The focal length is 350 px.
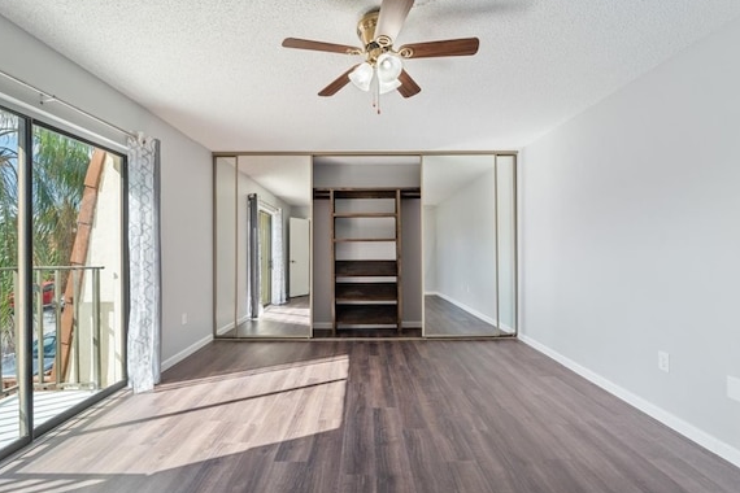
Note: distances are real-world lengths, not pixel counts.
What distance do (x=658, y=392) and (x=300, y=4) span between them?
3.18 meters

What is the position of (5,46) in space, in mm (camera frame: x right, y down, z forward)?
(-1940, -1065, 1871)

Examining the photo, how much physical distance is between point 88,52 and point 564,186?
384 centimetres

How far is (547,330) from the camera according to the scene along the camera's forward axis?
367 centimetres

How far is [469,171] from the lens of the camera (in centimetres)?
464

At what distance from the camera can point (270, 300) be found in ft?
17.1

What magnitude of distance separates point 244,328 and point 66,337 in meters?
1.97

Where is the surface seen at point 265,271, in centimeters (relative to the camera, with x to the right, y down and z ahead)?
(-155, 38, 513)

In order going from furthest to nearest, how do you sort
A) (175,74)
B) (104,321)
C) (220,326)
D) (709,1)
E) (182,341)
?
(220,326)
(182,341)
(104,321)
(175,74)
(709,1)

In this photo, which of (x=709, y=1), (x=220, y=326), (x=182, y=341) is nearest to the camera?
(x=709, y=1)

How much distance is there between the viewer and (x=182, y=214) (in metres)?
3.56

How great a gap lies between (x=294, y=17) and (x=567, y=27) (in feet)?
4.92

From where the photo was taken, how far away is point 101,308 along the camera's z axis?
113 inches

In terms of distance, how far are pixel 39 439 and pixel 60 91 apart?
2.13m

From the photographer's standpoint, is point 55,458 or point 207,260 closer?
point 55,458

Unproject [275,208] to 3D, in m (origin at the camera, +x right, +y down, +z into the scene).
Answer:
(-1.40, -0.56, 5.16)

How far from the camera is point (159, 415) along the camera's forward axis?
7.62ft

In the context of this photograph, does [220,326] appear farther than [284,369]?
Yes

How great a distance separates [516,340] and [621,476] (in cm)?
256

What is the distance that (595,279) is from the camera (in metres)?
2.93

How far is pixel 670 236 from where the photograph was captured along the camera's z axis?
7.27ft

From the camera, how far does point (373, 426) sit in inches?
85.8

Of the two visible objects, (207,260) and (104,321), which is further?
(207,260)
